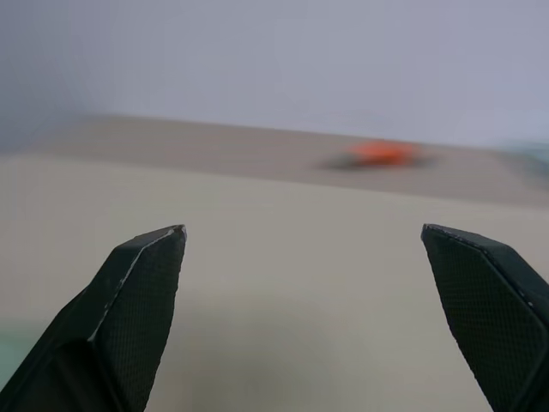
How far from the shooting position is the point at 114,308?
0.200 ft

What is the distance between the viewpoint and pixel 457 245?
0.08 m

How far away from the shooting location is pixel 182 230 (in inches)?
3.98

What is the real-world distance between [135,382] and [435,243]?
80 millimetres

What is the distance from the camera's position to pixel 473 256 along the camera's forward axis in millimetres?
76

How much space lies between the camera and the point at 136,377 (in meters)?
0.07

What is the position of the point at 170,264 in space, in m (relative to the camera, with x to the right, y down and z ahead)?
(-0.027, 0.015, 0.088)

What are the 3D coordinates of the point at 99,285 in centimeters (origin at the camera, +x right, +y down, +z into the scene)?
(-3.4, 1.5, 6.4)

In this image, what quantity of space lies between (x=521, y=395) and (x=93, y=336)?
7.6cm

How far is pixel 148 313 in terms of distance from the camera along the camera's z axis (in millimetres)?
73

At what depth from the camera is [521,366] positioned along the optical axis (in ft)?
0.20

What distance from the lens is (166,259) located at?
0.09 meters

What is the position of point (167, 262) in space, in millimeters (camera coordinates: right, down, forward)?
(-27, 14, 86)

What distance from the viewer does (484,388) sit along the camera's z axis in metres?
0.07
